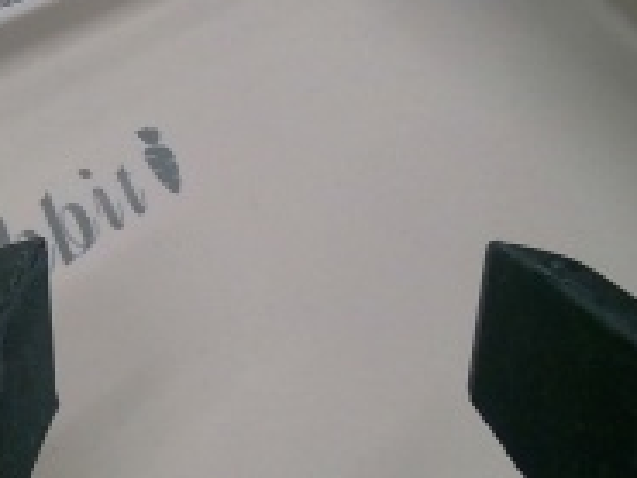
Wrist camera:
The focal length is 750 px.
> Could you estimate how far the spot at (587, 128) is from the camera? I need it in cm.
Around 29.6 centimeters.
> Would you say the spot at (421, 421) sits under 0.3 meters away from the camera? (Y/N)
Y.
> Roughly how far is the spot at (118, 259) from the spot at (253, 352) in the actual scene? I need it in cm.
Around 3.7 centimeters.
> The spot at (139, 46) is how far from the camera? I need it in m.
Around 0.205 meters.
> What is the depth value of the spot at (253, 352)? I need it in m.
Around 0.170 meters.
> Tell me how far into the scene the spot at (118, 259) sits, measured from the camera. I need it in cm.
Around 16.5 centimeters.
